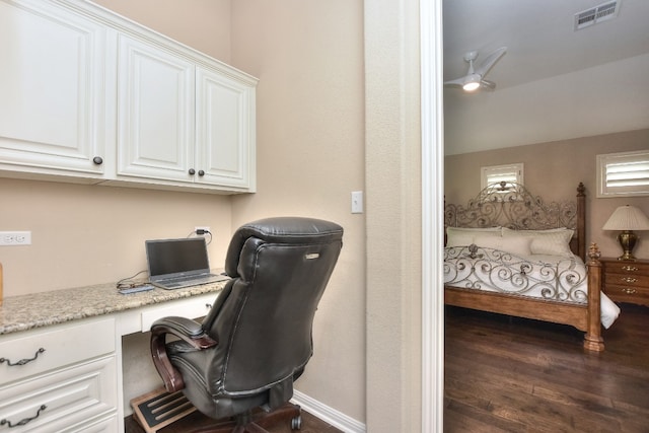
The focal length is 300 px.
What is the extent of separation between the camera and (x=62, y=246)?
5.29 feet

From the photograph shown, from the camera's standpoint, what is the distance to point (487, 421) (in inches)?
67.4

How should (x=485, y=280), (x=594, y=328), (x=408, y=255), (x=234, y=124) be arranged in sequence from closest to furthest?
(x=408, y=255) < (x=234, y=124) < (x=594, y=328) < (x=485, y=280)

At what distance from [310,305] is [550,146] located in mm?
4930

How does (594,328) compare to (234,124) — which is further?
(594,328)

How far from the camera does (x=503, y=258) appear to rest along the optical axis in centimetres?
335

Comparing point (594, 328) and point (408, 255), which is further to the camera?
point (594, 328)

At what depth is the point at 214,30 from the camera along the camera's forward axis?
2330mm

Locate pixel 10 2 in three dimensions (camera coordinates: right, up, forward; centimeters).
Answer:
(-134, 92, 126)

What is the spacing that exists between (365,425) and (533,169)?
15.1 ft

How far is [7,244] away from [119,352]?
2.64 ft

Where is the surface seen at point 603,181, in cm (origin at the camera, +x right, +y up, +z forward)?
(383, 49, 405)

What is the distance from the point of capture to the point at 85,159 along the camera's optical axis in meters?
1.45

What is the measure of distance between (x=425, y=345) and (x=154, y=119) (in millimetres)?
1885

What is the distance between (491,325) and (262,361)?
10.3 ft

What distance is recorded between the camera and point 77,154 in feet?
4.69

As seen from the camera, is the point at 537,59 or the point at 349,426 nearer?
the point at 349,426

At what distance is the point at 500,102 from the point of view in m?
4.75

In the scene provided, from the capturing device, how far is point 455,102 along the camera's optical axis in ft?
16.4

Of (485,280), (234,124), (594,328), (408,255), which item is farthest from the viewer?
(485,280)

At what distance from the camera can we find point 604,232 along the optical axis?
4062 mm

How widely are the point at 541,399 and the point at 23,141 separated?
3181 mm

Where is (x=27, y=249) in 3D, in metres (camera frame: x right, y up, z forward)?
(-1.52, -0.17, 1.51)
